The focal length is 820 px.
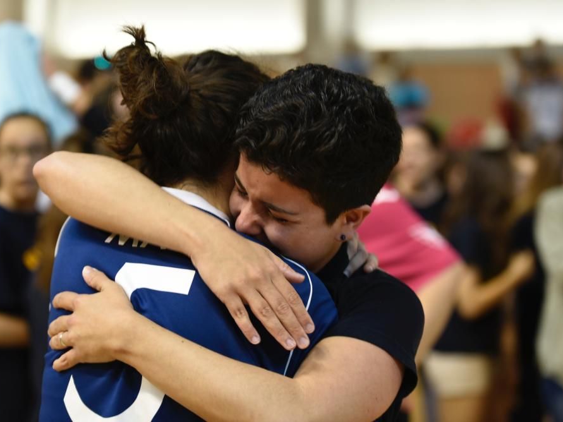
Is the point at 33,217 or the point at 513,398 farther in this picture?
the point at 513,398

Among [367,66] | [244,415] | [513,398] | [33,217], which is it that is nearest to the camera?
[244,415]

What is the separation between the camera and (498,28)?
10.8m

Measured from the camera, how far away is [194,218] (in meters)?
1.25

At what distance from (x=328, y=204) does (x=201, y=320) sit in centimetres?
27

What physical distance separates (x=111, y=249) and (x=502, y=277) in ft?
9.86

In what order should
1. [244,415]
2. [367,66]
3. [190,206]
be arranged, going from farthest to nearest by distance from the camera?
[367,66] > [190,206] > [244,415]

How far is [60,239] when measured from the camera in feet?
4.48

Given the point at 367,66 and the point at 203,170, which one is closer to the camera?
the point at 203,170

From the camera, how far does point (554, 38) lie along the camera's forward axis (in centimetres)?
1065

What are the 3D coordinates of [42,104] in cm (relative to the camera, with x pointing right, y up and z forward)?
(-134, 59, 458)

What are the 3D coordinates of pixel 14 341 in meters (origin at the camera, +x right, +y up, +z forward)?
(-0.96, -0.47, 2.96)

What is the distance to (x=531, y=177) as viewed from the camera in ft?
14.0

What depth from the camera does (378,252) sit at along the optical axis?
7.35 ft

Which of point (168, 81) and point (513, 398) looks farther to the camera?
point (513, 398)

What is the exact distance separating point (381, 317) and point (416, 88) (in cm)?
674

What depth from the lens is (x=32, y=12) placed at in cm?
1042

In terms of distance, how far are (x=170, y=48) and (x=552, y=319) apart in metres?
8.60

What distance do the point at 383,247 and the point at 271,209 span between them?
1.03 meters

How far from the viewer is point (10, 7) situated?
982 centimetres

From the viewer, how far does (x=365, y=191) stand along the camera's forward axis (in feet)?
4.25

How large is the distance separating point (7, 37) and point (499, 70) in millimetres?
7232

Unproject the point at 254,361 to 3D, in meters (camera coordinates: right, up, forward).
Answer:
(-0.04, -0.22, 1.19)
